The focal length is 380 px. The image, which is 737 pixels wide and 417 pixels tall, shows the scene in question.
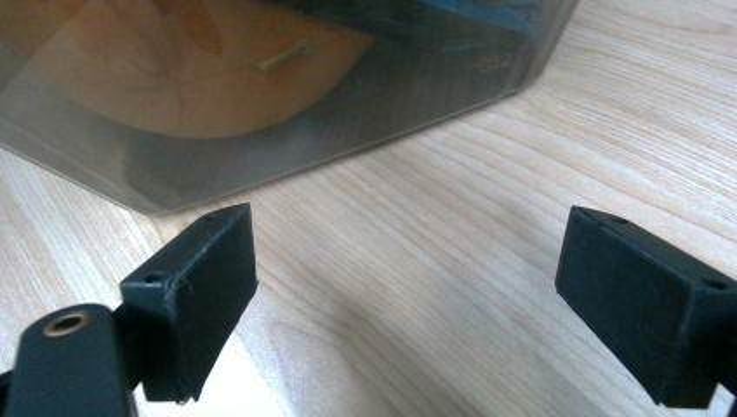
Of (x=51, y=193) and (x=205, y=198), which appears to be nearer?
(x=205, y=198)

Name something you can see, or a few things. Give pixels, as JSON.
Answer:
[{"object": "smoky see-through tub", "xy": [261, 112]}]

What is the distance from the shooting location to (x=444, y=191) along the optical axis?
147mm

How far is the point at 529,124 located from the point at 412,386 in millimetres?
113

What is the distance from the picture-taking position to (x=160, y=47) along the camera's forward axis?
0.298 feet

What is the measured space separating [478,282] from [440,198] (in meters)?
0.04

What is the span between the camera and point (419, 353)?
0.395ft

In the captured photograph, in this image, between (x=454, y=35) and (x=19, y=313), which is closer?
(x=454, y=35)

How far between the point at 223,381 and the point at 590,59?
0.652ft

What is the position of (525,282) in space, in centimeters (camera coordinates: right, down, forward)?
(5.3, 2.5, 12.7)

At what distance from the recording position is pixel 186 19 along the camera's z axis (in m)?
0.09

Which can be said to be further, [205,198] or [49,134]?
[205,198]

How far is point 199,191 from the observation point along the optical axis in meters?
0.14

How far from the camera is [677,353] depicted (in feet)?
0.21

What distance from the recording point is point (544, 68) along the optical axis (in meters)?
0.17

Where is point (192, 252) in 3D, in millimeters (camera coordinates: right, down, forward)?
(-33, 8, 70)

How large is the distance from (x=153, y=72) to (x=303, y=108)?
0.04 m

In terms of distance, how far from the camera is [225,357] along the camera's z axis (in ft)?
0.42
